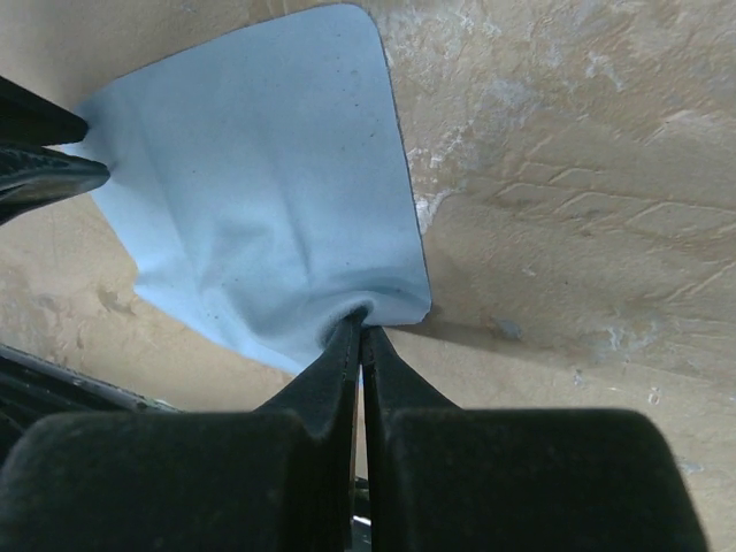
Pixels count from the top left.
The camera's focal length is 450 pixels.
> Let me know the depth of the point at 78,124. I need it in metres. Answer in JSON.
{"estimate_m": 0.153}
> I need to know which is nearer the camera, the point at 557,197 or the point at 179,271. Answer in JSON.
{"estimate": "point at 557,197"}
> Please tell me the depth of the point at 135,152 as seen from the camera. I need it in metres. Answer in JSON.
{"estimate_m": 0.157}
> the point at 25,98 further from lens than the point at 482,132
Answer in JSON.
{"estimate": true}
